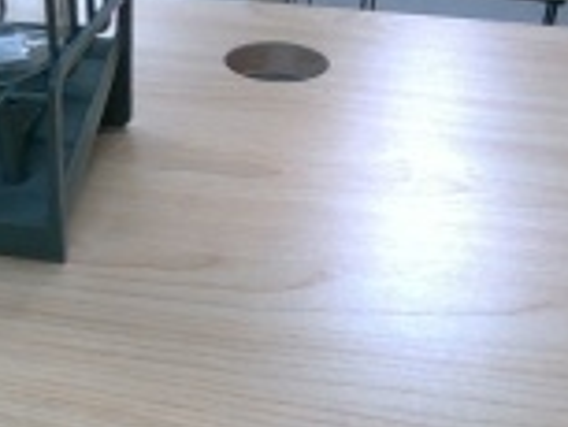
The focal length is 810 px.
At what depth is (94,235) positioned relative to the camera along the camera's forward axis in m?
0.26

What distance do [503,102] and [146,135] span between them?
15.6cm

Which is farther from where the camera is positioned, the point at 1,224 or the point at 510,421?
the point at 1,224

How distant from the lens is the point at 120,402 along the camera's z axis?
19.8 cm

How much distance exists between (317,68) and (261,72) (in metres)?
0.03

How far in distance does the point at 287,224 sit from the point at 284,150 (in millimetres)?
51

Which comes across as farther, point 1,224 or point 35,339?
point 1,224

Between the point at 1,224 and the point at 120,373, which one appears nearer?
the point at 120,373

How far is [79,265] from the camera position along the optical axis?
24.3 cm

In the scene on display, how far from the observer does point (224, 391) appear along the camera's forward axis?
204mm

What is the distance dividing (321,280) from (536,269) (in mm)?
68

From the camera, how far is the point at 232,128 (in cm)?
32.4

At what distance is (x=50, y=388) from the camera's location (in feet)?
0.65

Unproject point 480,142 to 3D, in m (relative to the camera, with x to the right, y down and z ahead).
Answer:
(0.076, -0.028, 0.327)

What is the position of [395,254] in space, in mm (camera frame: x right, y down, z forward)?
(34, 13, 260)

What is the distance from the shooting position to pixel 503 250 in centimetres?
26.5

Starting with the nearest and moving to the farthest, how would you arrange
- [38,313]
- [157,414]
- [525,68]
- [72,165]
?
[157,414], [38,313], [72,165], [525,68]

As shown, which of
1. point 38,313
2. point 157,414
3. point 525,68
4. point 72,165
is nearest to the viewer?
point 157,414

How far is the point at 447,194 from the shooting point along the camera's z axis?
29.2 cm

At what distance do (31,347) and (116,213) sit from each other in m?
0.07

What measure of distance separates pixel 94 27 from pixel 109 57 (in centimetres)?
4.1

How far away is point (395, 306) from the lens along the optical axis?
23.7 centimetres

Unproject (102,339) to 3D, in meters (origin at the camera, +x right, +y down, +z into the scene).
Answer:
(-0.049, 0.034, 0.215)
